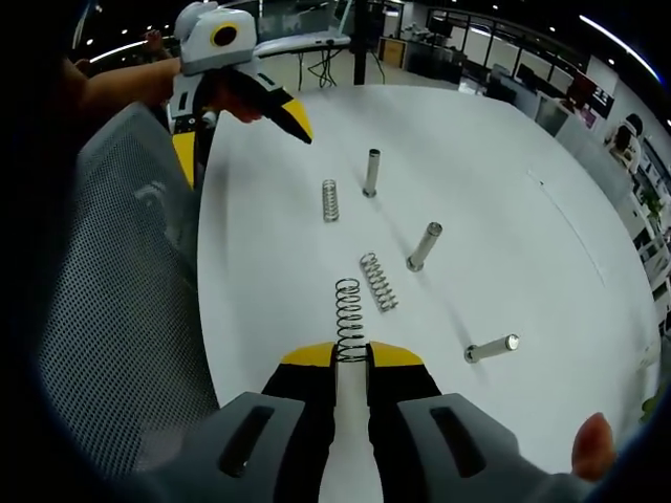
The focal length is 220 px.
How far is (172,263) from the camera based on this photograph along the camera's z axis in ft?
0.659

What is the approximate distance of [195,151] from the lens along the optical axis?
0.138 meters

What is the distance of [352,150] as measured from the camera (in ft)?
0.996

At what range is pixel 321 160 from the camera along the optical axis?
0.287 metres

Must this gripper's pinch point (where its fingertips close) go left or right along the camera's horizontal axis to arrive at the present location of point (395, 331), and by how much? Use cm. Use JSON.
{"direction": "right", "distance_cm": 3.8}

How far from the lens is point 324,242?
214 mm

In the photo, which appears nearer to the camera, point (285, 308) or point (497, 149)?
point (285, 308)

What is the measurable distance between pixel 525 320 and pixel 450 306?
0.325 feet

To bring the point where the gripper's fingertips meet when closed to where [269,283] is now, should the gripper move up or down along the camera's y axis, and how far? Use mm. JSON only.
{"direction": "up", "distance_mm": 31}

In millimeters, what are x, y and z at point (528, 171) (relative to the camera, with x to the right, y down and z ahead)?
(390, -165, 327)

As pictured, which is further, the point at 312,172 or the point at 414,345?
the point at 312,172

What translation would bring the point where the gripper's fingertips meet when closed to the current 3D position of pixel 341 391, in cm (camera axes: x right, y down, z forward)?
(-0.6, 4.4, 1.6)

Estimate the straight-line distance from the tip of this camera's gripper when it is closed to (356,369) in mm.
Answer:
39

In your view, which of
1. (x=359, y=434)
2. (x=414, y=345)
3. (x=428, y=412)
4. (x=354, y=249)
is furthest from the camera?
(x=354, y=249)

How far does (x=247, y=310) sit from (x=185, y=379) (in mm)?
99

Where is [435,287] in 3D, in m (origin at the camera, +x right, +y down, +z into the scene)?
(0.083, 0.035, 0.189)

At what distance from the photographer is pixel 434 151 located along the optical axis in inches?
12.47

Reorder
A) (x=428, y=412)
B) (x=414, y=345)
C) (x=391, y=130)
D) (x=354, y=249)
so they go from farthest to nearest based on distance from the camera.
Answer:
(x=391, y=130) → (x=354, y=249) → (x=414, y=345) → (x=428, y=412)

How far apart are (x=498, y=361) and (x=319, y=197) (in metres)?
0.253

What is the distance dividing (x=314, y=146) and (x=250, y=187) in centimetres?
11.8

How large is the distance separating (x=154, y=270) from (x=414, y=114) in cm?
52.4

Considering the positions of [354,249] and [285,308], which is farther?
[354,249]

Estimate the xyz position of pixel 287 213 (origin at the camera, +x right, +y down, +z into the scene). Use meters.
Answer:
(-0.061, -0.039, 0.233)

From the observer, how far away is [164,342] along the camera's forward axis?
0.465 feet

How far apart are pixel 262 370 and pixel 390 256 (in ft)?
0.496

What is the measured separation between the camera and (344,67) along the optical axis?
9.697 feet

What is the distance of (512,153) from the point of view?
35.9 cm
